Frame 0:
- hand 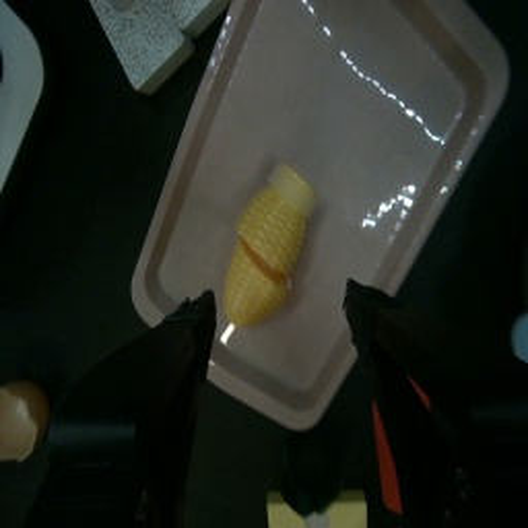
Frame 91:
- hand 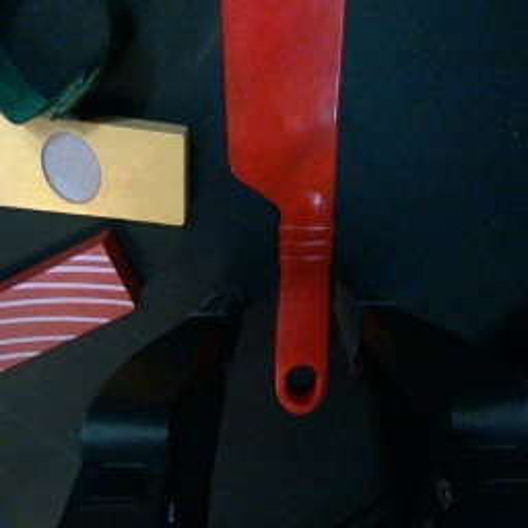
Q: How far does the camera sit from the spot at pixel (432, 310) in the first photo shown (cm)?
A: 25.7 cm.
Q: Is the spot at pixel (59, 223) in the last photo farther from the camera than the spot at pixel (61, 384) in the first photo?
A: No.
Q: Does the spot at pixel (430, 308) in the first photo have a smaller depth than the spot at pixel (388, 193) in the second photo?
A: No.
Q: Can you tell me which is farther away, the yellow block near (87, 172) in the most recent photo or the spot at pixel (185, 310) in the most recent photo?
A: The spot at pixel (185, 310) in the most recent photo.
